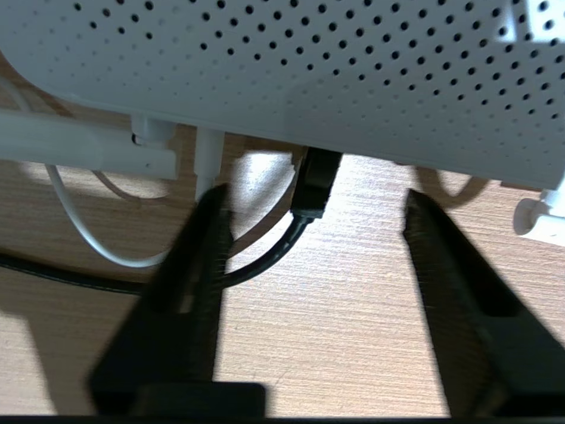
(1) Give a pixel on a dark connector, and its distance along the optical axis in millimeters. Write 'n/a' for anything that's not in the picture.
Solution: x=315, y=180, 123mm
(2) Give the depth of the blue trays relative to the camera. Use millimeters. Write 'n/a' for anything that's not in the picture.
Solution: n/a
